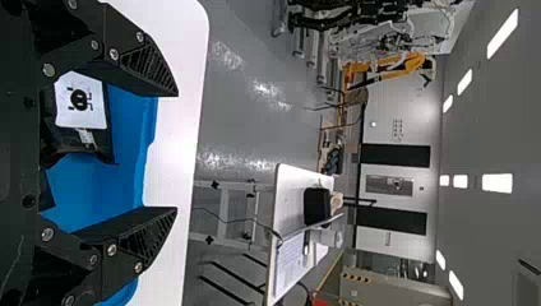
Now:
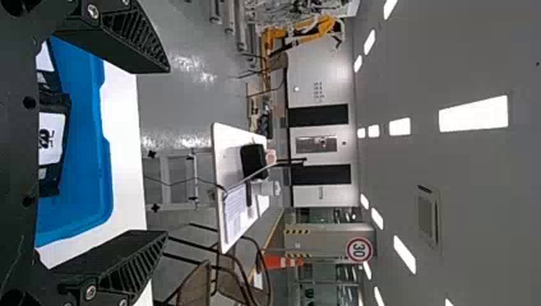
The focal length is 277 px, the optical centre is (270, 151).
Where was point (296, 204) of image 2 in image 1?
[358, 246]
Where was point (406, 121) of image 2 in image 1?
[506, 177]
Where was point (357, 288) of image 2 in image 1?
out of view
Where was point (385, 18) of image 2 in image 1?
[488, 57]
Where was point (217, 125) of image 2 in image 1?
[283, 166]
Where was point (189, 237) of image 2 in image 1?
[240, 268]
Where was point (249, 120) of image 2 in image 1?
[319, 153]
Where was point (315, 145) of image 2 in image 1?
[388, 186]
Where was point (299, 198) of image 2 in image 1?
[362, 240]
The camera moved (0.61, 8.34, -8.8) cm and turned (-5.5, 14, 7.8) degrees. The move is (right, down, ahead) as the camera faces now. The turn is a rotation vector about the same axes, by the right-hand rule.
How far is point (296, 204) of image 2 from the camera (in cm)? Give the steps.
In image 1: (358, 246)
Lens distortion: small
With the camera's turn undone = (358, 246) rotated by (5.5, -14, -7.8) degrees = (296, 206)
Parallax in y = 206 - 204 = 2 px, too small to triangulate
Depth ~ 830.4 cm
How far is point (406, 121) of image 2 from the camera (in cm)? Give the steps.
In image 1: (506, 177)
Lens distortion: small
With the camera's turn undone = (506, 177) rotated by (5.5, -14, -7.8) degrees = (407, 125)
Parallax in y = 125 - 121 = 4 px, too small to triangulate
Depth ~ 469.3 cm
